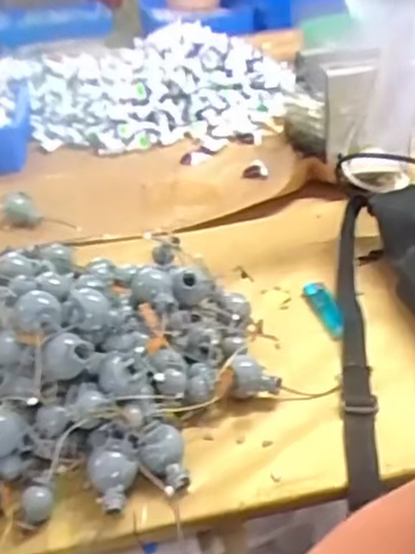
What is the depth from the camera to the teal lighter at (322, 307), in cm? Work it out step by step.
Edges: (306, 283), (341, 337)
True size across the line of sight ≈ 6.3 cm
Apparent size = √((341 - 306)² + (337 - 283)²) = 64 px
Focal length ≈ 680 px
Depth = focal length · true size / apparent size = 680 · 6.3 / 64 = 66.9 cm
